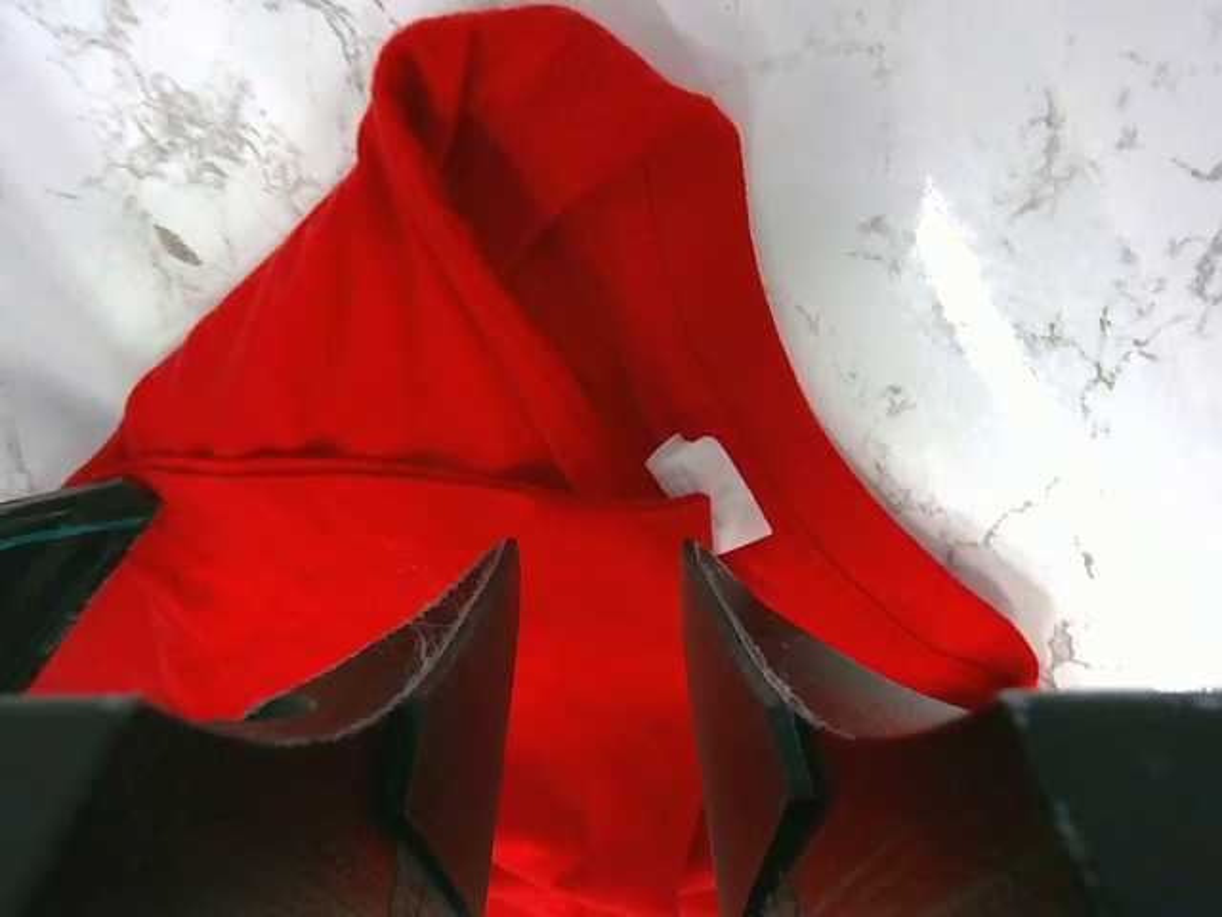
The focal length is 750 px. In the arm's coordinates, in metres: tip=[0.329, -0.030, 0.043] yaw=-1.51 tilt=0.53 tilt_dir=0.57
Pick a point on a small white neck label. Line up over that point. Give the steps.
Small white neck label: at (684, 467)
Spot straight below the gripper: (613, 536)
Error right in the picture ≈ 0.014 m
Error up in the picture ≈ 0.014 m
Picture right, in the arm's axes = (cos(yaw), sin(yaw)) = (cos(-1.51), sin(-1.51)) = (0.061, -0.998)
Picture up, in the arm's axes = (-sin(yaw), cos(yaw)) = (0.998, 0.061)
Move = error right × picture right + error up × picture up = 0.014 × (0.061, -0.998) + 0.014 × (0.998, 0.061) = (0.015, -0.013) m
Target = tip + move = (0.329, -0.030) + (0.015, -0.013) = (0.344, -0.043) m
Length of the move = √(0.015² + (-0.013)²) = 0.01985 m
Lined up before moving (within 0.02 m)? 0.01985 < 0.02, so yes
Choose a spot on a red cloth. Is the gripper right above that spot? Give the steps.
Red cloth: at (520, 300)
Spot straight below the gripper: (613, 536)
Error right in the picture ≈ -0.022 m
Error up in the picture ≈ 0.047 m
Picture right, in the arm's axes = (cos(yaw), sin(yaw)) = (cos(-1.51), sin(-1.51)) = (0.061, -0.998)
Picture up, in the arm's axes = (-sin(yaw), cos(yaw)) = (0.998, 0.061)
Move = error right × picture right + error up × picture up = -0.022 × (0.061, -0.998) + 0.047 × (0.998, 0.061) = (0.046, 0.025) m
Target = tip + move = (0.329, -0.030) + (0.046, 0.025) = (0.375, -0.005) m
Length of the move = √(0.046² + 0.025²) = 0.052 m
Lined up (within 0.02 m)? 0.052 ≥ 0.02, so no
